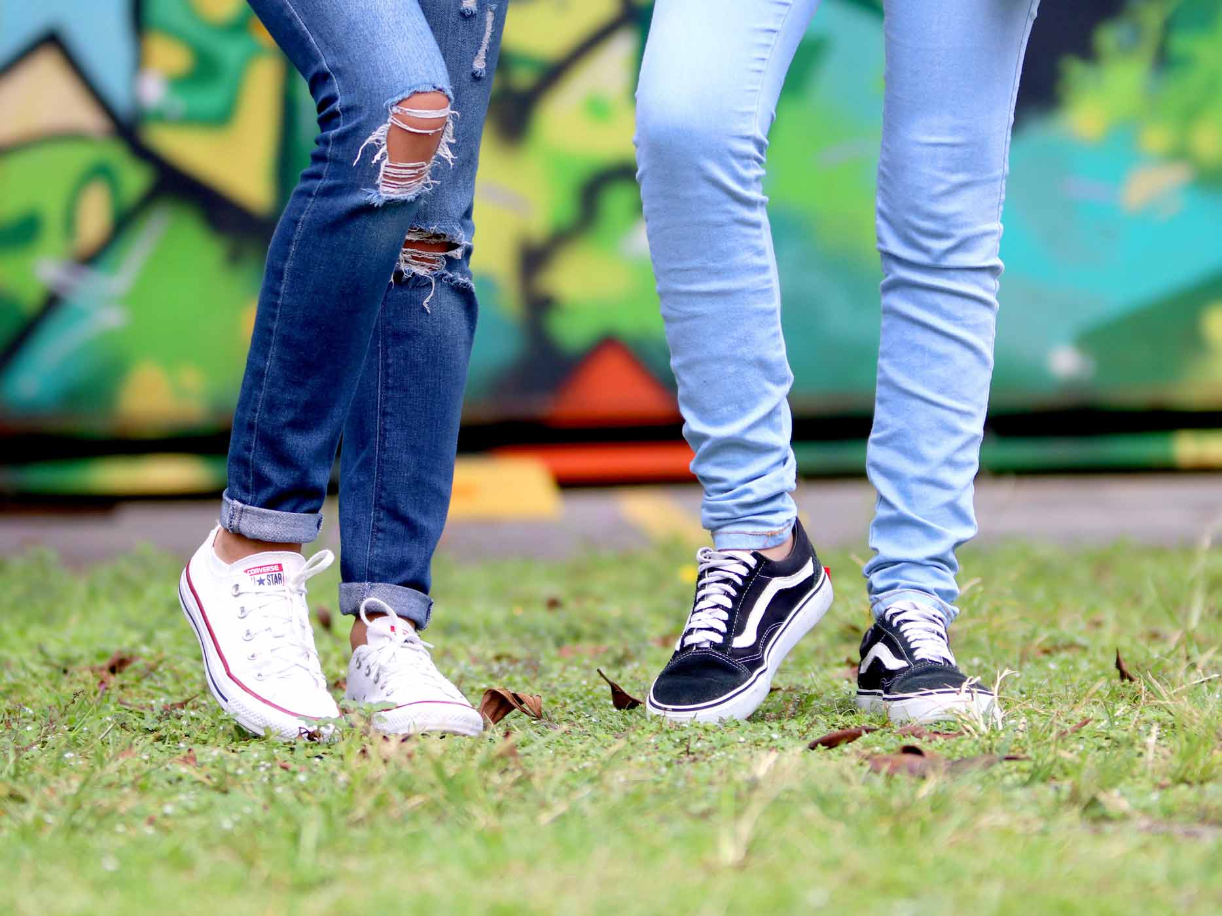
Estimate the camera's range to the white converse sneaker near <259, 638>. Reply in plain English.
Answer:
Seen from the camera, the white converse sneaker near <259, 638> lies at a depth of 6.5 ft.
Between the black vans sneaker near <741, 631> and the white converse sneaker near <259, 638>, how far is it? Reply in plain English.
Answer:
Measured in 3D, the distance from the white converse sneaker near <259, 638> to the black vans sneaker near <741, 631> is 1.6 ft.
how far between the rolled denim cuff near <269, 523> and the spot at <987, 201>
Reply in plain English.
Answer:
The distance separating the rolled denim cuff near <269, 523> and the spot at <987, 201> is roughly 2.8 ft.
Report the point-to-point distance between the spot at <404, 133> and the spot at <345, 48>. Reply in plain English.
Answer:
The actual distance between the spot at <404, 133> and the spot at <345, 48> is close to 0.3 ft.
Say the depth of the rolled denim cuff near <269, 523>. Reply in plain English.
Answer:
The distance between the lens and the rolled denim cuff near <269, 523> is 6.5 ft.
